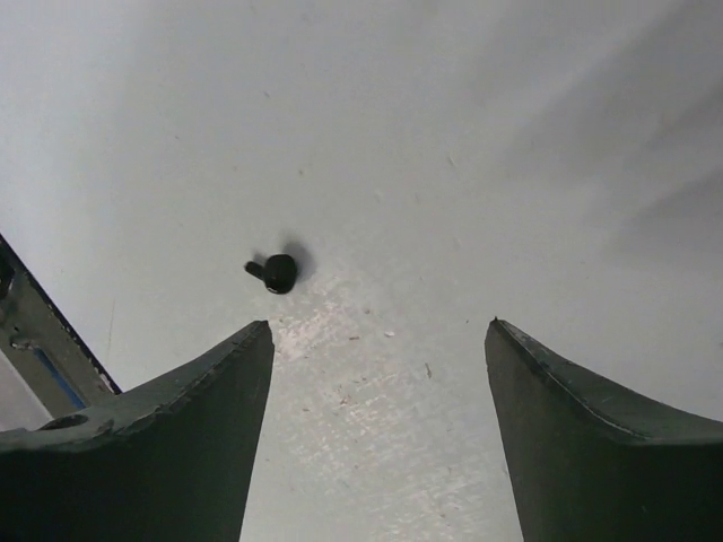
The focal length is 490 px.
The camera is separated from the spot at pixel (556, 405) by 9 centimetres.
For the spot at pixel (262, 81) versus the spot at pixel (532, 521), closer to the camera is the spot at pixel (532, 521).
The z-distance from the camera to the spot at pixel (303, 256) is 22 centimetres.
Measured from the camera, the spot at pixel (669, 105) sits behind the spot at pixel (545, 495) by 4 centimetres.
